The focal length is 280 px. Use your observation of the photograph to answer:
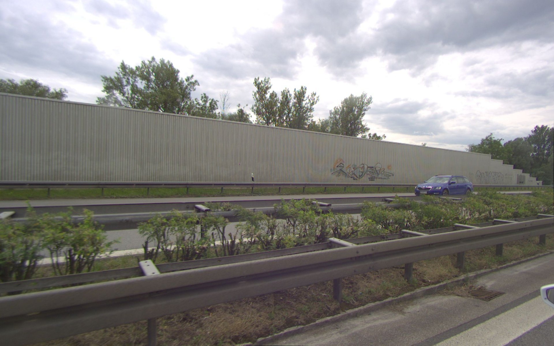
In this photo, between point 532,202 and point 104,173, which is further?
point 104,173

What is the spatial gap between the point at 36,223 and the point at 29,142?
47.3ft

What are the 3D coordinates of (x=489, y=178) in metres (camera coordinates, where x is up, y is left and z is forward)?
(-0.52, -28.86, 39.03)

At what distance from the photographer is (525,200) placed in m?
7.28

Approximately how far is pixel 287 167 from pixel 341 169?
544cm

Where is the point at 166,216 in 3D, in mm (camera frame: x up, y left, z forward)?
(-466, 1310, 3308)

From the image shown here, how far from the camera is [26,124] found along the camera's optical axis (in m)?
13.2

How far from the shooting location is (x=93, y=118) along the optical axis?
47.7ft

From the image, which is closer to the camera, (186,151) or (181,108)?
(186,151)

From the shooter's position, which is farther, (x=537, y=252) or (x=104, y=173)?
(x=104, y=173)

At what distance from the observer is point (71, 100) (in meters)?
14.0

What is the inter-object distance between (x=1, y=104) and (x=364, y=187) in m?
22.7

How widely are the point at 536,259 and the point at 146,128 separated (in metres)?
16.6

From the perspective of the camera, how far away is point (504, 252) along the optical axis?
17.9 ft

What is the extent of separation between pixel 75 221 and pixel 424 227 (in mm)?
5109

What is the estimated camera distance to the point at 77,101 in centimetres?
1415

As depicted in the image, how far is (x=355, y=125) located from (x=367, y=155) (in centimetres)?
2930

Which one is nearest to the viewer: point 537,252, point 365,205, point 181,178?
point 365,205

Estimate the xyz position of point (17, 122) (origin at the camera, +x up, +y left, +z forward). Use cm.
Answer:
(234, 1202, 1307)

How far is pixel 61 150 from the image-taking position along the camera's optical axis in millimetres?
13933

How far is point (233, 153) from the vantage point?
61.3 ft

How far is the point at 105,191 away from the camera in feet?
45.7

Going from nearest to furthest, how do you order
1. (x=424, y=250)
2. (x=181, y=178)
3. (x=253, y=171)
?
(x=424, y=250), (x=181, y=178), (x=253, y=171)
